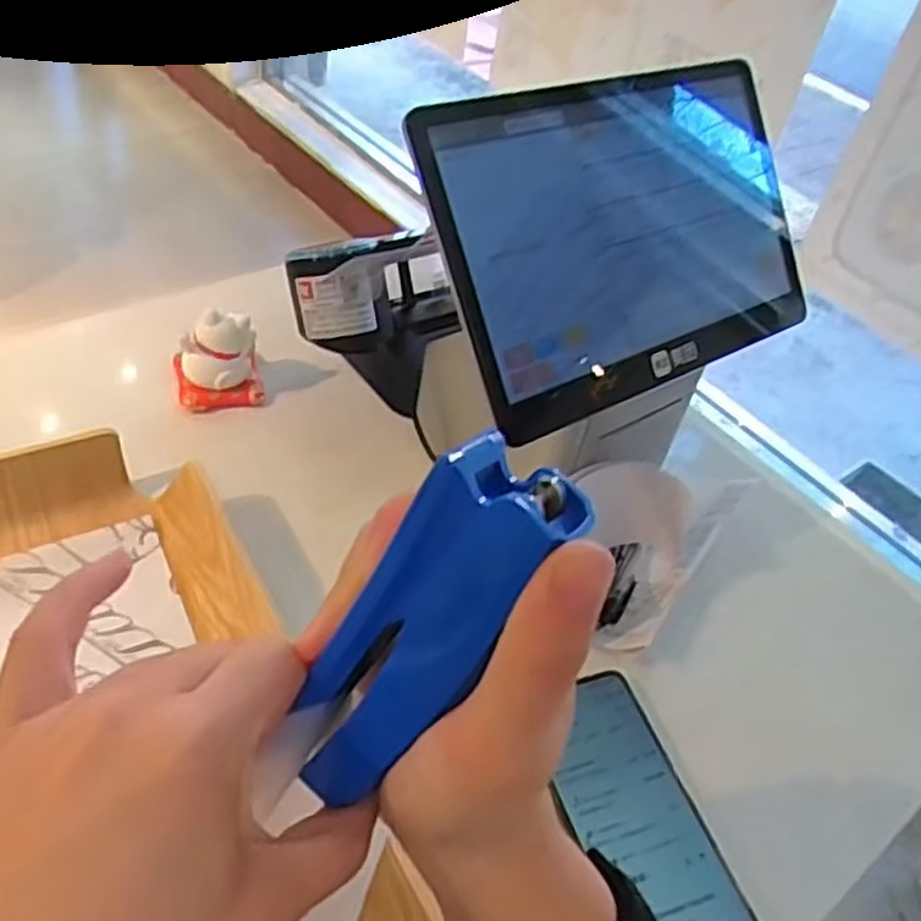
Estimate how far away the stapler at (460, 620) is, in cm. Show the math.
Edge pixels: (549, 468), (313, 792)
Actual size: about 10.6 cm
Apparent size = sqrt((549 - 313)^2 + (792 - 468)^2) = 401 px
Focal length: about 860 px
Depth = focal length * actual size / apparent size = 860 * 10.6 / 401 = 22.7 cm
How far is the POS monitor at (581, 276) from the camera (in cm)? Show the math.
Edge pixels: (463, 99), (566, 428)
Actual size: about 20.8 cm
Apparent size = sqrt((566 - 463)^2 + (428 - 99)^2) = 345 px
Depth = focal length * actual size / apparent size = 860 * 20.8 / 345 = 51.8 cm
